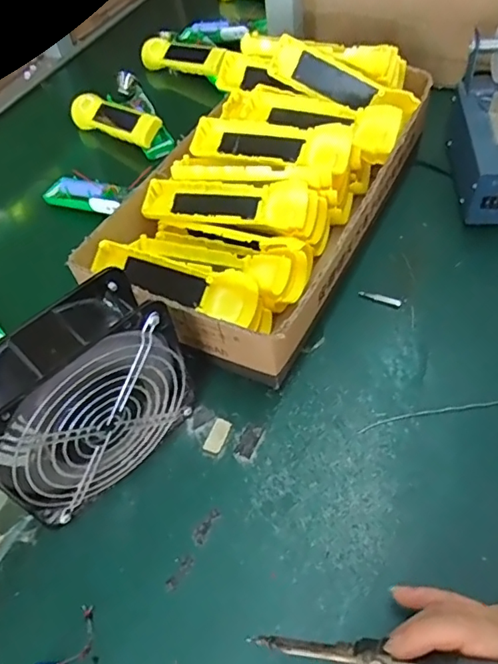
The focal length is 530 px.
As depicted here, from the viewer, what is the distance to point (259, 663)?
0.344 m

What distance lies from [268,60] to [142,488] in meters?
0.486

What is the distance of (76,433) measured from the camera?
0.354 metres

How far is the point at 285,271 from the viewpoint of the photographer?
1.576 ft

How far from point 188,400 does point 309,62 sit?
0.405 meters

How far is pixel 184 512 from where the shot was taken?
16.11 inches

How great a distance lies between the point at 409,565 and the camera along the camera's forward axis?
1.222 ft

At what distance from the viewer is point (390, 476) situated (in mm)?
410

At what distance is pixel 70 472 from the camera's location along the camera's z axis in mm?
370

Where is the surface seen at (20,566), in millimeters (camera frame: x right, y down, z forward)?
(-172, 177, 397)

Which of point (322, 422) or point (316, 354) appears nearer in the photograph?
point (322, 422)

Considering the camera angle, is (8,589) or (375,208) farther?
(375,208)

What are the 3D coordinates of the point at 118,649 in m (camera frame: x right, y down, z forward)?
(-0.088, 0.214, 0.356)

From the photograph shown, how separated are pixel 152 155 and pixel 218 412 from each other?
1.390 ft

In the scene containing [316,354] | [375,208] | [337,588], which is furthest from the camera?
[375,208]

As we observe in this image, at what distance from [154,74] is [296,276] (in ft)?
2.127

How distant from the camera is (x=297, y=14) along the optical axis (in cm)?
74.5

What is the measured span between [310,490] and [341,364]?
0.404 ft

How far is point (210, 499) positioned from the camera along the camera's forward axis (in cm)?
41.4

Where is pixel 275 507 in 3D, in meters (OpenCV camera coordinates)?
(0.020, 0.135, 0.406)

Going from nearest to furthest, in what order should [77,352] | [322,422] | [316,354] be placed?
[77,352] < [322,422] < [316,354]

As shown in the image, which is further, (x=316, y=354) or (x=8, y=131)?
(x=8, y=131)

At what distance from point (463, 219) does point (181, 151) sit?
0.319 m
